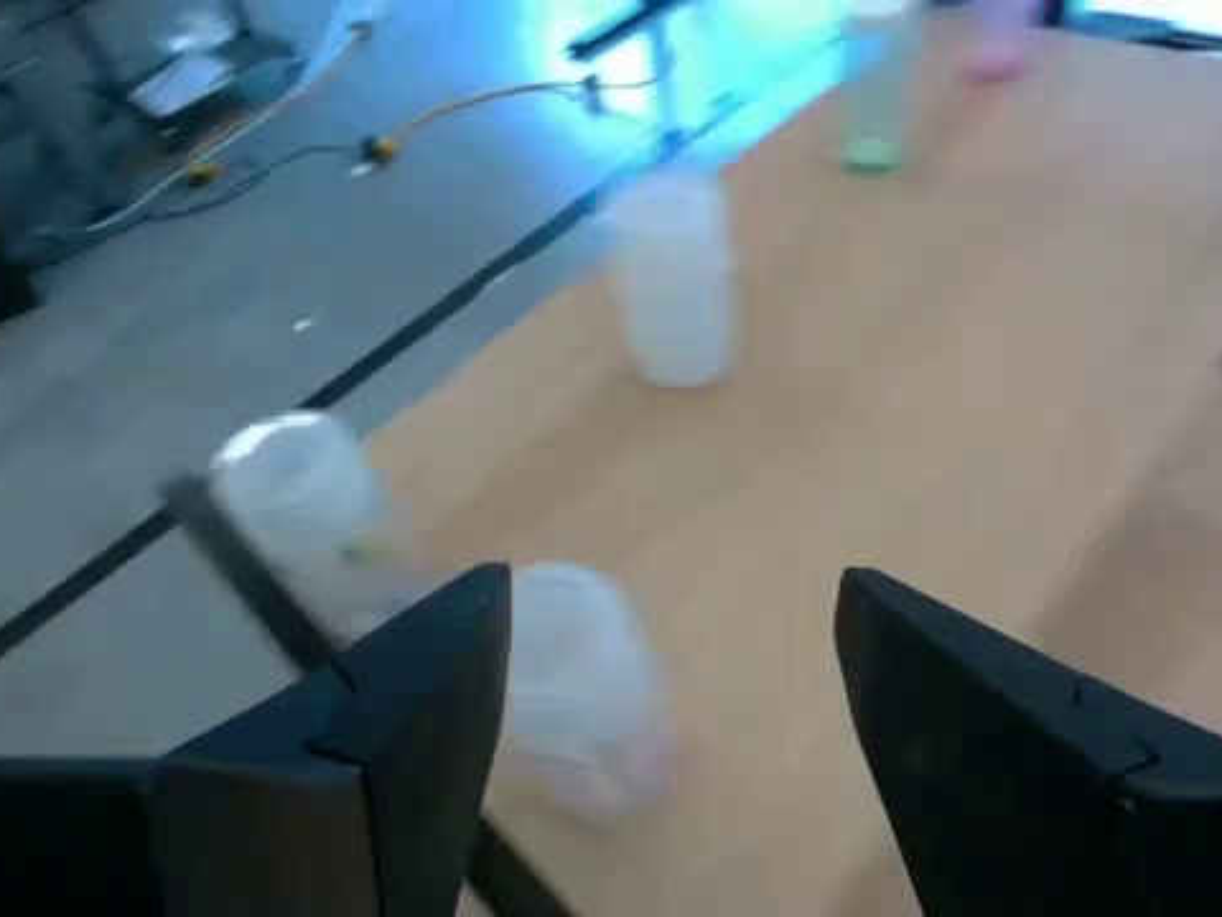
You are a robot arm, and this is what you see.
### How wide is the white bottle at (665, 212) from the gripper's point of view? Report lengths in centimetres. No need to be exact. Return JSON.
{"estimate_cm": 3}

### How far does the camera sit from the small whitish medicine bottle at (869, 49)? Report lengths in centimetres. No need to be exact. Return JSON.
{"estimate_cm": 30}

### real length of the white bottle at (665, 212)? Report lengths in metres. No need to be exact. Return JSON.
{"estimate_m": 0.07}

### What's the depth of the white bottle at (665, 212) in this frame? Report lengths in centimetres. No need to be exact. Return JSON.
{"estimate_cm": 23}

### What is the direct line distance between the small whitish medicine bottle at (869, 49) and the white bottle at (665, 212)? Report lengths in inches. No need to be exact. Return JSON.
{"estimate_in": 5}

